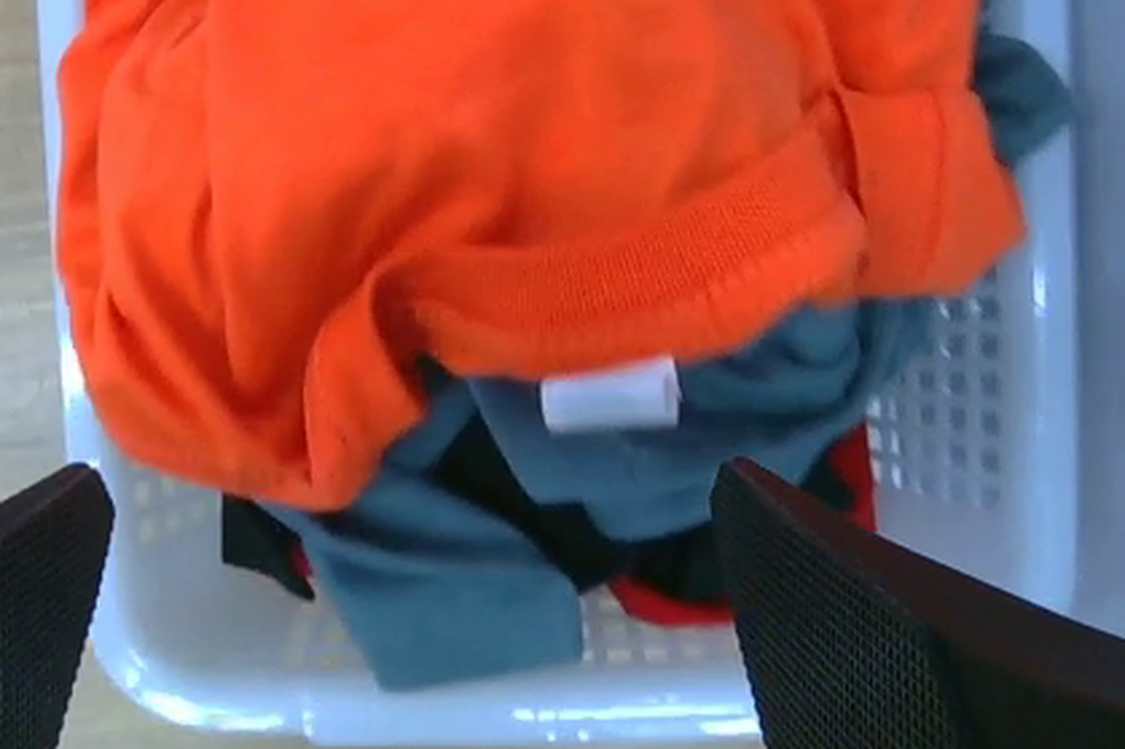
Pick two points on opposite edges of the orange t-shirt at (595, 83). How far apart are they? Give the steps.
Real span ≈ 22.0 cm
Endpoints: (63, 112), (966, 64)
Apparent span = √((966 − 63)² + (112 − 64)²) = 904 px
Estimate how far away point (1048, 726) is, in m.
0.068
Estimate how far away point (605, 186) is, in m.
0.212
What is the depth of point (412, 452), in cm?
26.8
